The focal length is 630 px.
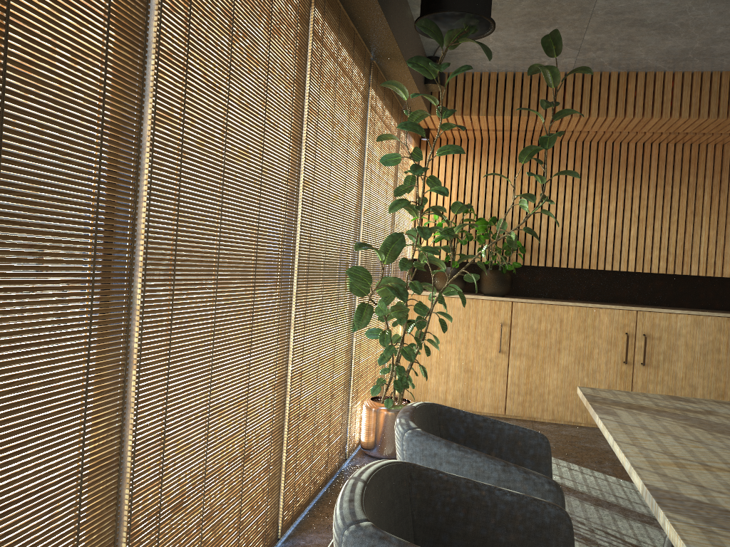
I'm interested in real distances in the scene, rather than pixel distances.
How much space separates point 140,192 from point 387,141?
385 cm

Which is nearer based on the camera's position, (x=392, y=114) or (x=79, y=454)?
(x=79, y=454)

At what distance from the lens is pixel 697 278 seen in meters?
7.03

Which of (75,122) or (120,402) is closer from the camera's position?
(75,122)

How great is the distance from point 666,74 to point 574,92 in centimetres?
83

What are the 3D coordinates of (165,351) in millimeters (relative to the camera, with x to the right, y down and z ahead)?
(-652, 255, 2069)

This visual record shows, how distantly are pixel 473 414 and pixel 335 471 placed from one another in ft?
6.47

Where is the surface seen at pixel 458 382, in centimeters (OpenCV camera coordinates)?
(101, 117, 679)

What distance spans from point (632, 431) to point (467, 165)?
5453mm

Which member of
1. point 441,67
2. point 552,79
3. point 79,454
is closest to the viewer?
point 79,454

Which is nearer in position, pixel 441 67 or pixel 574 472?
pixel 441 67

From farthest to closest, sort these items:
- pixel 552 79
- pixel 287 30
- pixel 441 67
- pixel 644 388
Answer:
pixel 644 388, pixel 552 79, pixel 441 67, pixel 287 30

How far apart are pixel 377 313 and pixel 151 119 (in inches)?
112

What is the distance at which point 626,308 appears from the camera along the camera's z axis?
6421mm

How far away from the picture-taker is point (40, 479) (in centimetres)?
153

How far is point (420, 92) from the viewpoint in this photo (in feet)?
18.5

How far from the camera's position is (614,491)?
4.57 m

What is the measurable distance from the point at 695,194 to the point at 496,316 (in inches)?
105

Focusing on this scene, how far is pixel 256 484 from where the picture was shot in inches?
116

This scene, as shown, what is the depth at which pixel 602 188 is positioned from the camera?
7251 millimetres

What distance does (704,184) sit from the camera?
6864 mm

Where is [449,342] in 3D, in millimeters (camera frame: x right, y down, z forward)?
(910, 749, 6813)

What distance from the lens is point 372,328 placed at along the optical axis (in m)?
4.89
